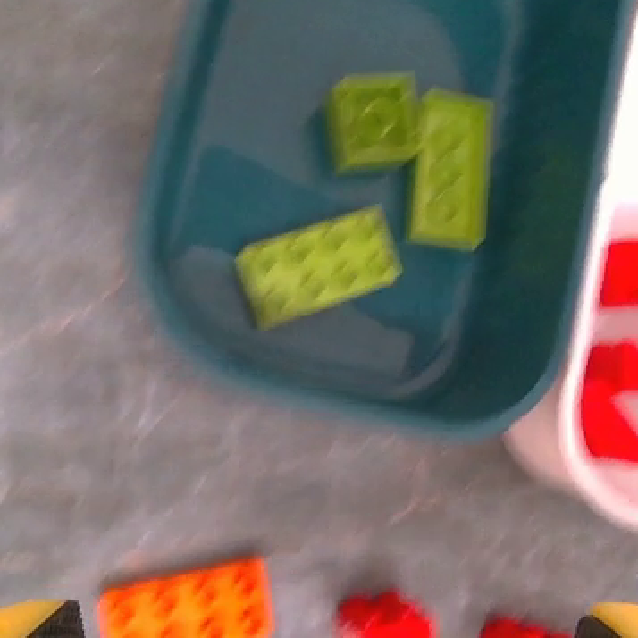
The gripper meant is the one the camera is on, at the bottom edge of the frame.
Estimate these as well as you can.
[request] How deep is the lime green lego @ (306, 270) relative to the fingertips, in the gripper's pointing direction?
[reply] 20.9 centimetres
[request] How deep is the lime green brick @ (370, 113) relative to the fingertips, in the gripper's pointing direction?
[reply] 23.6 centimetres
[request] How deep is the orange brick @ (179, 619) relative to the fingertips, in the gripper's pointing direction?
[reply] 13.3 centimetres
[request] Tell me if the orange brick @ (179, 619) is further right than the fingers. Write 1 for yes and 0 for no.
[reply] 0
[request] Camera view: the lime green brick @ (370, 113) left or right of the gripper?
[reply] right
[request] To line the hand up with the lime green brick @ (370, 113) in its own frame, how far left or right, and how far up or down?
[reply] 1.6 centimetres to the right / 4.3 centimetres up
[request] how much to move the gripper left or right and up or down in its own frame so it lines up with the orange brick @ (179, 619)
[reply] 5.8 centimetres to the left / 13.1 centimetres down
